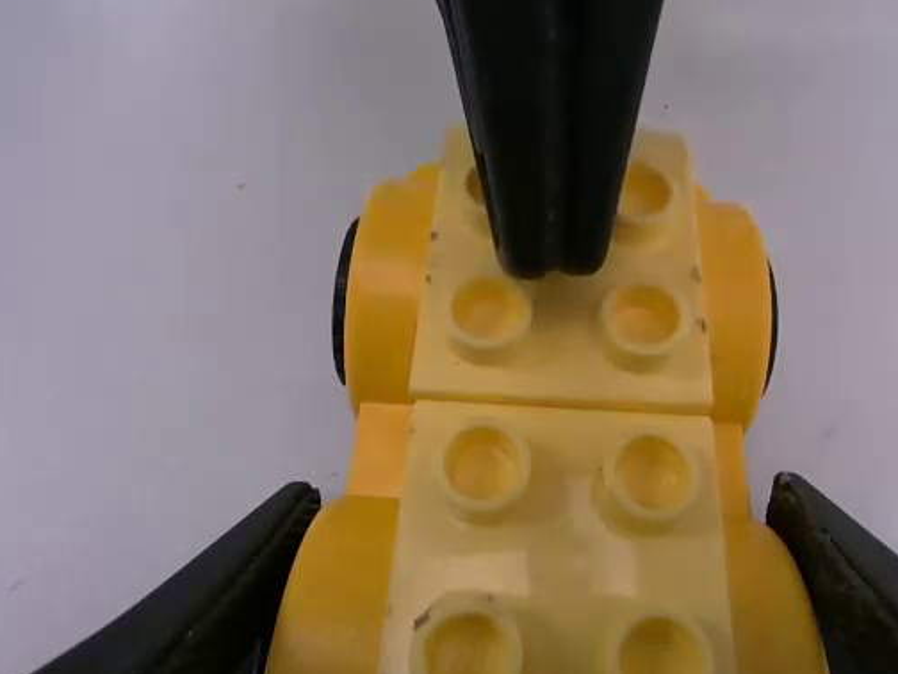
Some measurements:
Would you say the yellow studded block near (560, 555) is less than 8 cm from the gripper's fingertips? yes
